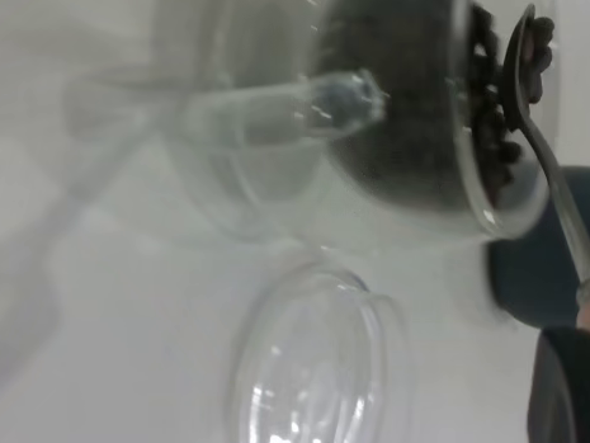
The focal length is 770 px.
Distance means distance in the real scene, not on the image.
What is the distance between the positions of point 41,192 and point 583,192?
0.299 m

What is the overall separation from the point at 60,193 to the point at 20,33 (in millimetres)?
36

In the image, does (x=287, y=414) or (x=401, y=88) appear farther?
(x=287, y=414)

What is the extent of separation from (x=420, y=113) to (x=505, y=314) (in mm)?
296

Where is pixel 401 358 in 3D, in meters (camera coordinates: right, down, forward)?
(0.046, 0.059, 0.333)

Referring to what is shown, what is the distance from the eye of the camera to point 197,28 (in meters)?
0.216

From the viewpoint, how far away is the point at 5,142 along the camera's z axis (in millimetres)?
167

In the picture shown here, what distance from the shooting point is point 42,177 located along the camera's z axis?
0.175 m

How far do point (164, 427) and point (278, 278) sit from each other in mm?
63

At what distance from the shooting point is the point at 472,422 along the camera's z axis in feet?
1.335

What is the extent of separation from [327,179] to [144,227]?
92 millimetres

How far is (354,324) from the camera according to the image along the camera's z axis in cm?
29.6

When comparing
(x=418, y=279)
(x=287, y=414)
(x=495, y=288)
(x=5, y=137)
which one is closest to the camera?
(x=5, y=137)

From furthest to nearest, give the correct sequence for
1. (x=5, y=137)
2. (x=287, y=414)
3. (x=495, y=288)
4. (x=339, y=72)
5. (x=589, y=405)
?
(x=495, y=288) → (x=287, y=414) → (x=339, y=72) → (x=5, y=137) → (x=589, y=405)

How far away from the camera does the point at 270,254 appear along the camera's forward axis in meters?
0.249

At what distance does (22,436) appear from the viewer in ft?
0.567

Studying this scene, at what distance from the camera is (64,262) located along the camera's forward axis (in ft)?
0.594

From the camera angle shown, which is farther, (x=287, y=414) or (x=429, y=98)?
(x=287, y=414)

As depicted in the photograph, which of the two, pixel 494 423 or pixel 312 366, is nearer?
pixel 312 366

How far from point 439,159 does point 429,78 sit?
0.019 m

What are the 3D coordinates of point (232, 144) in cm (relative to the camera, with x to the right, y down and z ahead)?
(-1.8, -2.2, 22.3)

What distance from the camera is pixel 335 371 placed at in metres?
0.284

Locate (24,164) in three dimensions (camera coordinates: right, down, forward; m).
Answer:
(-0.058, -0.012, 0.171)
